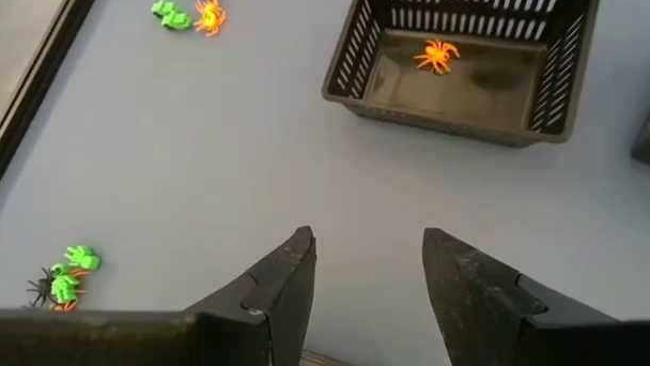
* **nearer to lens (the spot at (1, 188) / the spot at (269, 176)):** the spot at (269, 176)
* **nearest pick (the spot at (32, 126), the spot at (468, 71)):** the spot at (468, 71)
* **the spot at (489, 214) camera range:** 24.2 centimeters
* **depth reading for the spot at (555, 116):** 21.0 centimeters
